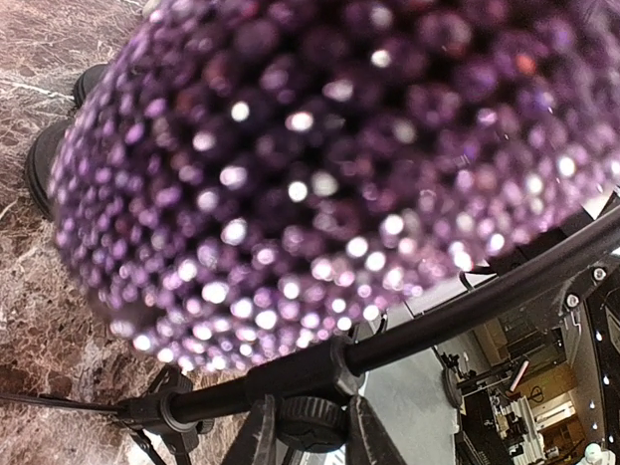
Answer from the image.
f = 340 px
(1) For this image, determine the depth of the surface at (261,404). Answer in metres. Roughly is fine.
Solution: 0.08 metres
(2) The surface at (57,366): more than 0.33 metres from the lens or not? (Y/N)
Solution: N
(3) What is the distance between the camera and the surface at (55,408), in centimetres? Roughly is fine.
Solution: 13 centimetres
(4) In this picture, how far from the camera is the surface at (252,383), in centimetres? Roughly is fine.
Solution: 11 centimetres
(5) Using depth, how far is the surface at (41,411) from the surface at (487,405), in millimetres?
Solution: 3612 millimetres
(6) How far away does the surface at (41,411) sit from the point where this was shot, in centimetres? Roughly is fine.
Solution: 12 centimetres
